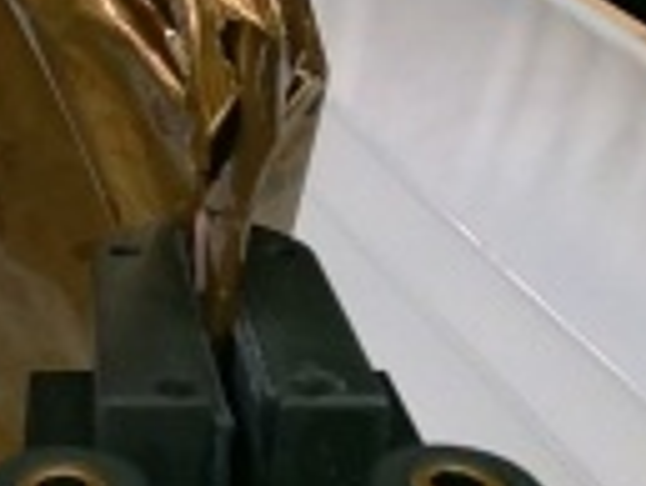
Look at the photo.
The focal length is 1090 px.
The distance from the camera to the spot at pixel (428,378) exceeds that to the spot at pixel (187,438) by 195 millimeters.
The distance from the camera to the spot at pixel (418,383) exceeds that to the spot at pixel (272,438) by 194 millimeters.
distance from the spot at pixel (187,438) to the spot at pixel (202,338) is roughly 12 millimeters
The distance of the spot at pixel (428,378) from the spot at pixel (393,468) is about 200 millimeters.
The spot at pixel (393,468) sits 75 millimeters from the camera.
